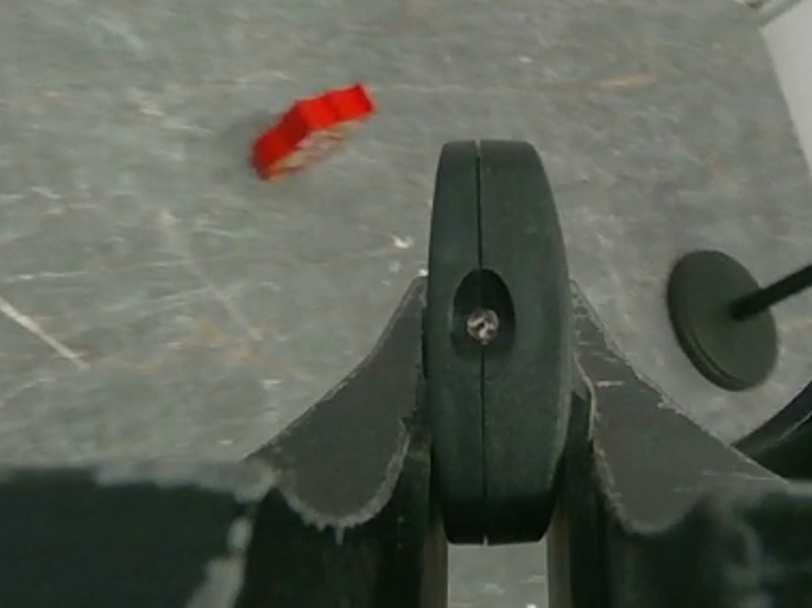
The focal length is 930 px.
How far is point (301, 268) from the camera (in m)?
0.521
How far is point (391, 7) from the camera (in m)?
0.662
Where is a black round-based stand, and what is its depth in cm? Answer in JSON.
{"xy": [731, 343], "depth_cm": 71.1}
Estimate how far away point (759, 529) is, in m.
0.039
